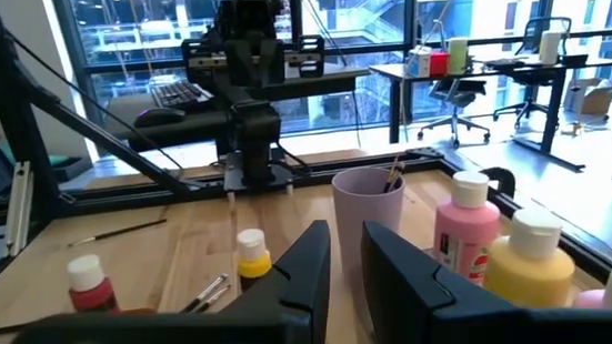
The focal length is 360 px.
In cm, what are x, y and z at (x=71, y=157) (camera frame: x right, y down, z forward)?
(-198.7, -12.7, 308.1)

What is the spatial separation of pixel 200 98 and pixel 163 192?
0.465 meters

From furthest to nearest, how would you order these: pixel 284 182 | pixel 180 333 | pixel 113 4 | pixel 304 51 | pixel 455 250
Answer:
pixel 113 4
pixel 284 182
pixel 304 51
pixel 455 250
pixel 180 333

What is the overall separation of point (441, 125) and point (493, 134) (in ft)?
1.659

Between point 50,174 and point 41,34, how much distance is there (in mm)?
2960

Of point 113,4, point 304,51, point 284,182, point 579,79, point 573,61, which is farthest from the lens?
point 579,79

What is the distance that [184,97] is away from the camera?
3.486 ft

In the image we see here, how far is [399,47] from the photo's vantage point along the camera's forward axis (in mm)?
3590

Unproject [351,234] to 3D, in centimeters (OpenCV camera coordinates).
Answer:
(4.8, 6.5, 37.4)

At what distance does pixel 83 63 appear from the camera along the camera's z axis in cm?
317.6

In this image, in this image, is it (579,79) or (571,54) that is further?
(579,79)

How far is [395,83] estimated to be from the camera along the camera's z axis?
8.293ft

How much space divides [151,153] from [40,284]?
0.483 m

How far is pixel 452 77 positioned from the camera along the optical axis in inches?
87.27

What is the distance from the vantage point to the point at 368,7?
3444 mm

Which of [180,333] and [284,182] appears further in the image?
[284,182]

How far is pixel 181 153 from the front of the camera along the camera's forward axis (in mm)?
921

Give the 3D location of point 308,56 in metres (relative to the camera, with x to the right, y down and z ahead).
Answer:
(0.003, -0.156, 0.484)

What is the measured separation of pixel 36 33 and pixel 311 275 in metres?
3.611

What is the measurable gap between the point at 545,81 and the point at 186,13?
3046mm

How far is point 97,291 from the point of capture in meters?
0.326

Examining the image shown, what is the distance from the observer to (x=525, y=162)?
2.831 metres

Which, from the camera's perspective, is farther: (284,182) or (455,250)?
(284,182)
